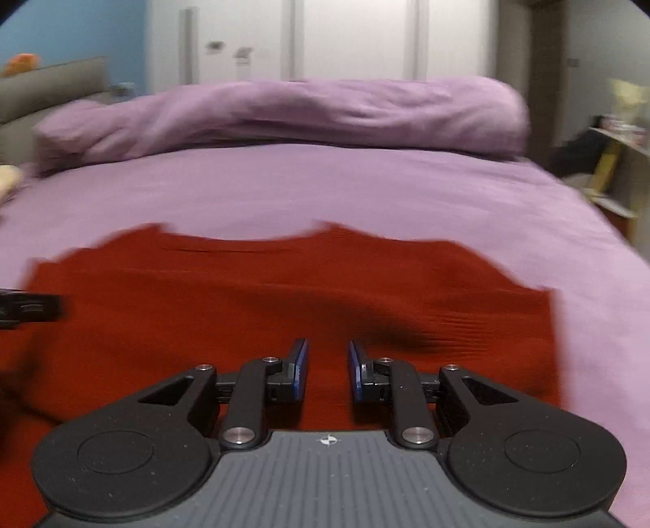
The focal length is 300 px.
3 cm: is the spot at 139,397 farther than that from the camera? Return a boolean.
true
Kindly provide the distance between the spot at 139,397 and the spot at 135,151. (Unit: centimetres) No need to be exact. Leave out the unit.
86
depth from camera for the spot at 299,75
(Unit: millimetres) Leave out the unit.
1668
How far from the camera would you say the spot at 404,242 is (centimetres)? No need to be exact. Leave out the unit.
25
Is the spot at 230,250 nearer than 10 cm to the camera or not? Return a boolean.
false
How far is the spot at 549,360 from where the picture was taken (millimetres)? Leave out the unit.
135
